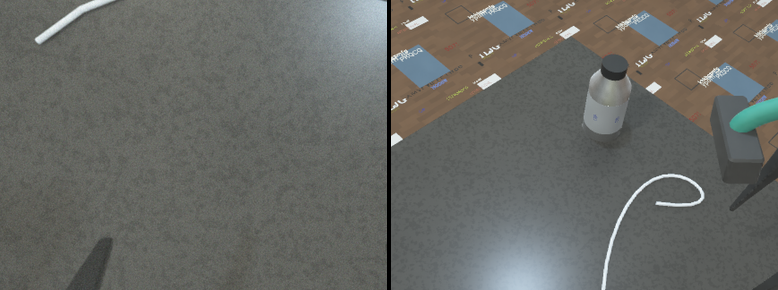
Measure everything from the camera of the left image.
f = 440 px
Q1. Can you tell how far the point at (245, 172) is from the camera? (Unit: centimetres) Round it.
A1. Seen from the camera, the point at (245, 172) lies at a depth of 25 centimetres.

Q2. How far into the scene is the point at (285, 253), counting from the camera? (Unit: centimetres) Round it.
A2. Along the camera's viewing axis, the point at (285, 253) is 25 centimetres out.

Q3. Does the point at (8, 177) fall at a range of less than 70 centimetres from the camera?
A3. Yes.

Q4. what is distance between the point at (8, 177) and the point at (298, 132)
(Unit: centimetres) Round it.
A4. Measured in 3D, the distance from the point at (8, 177) to the point at (298, 132) is 17 centimetres.

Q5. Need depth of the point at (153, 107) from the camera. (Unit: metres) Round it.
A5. The range from the camera to the point at (153, 107) is 0.25 metres.

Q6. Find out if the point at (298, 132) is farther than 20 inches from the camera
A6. No.

